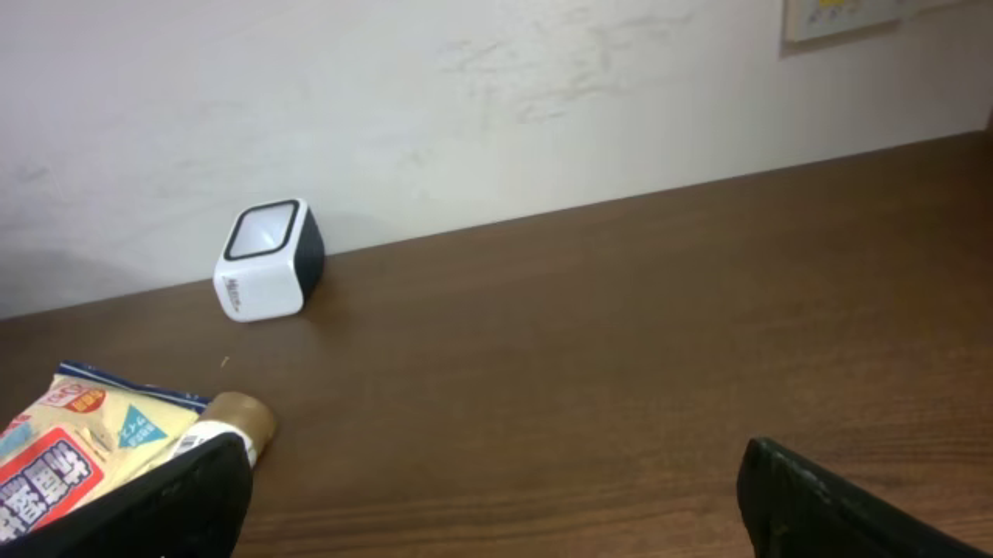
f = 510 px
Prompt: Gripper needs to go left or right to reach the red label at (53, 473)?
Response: Left.

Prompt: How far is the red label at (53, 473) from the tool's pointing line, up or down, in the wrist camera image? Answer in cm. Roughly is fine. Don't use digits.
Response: Down by fifteen centimetres.

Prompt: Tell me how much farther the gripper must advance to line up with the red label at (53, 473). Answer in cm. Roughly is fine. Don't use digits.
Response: Fourteen centimetres.

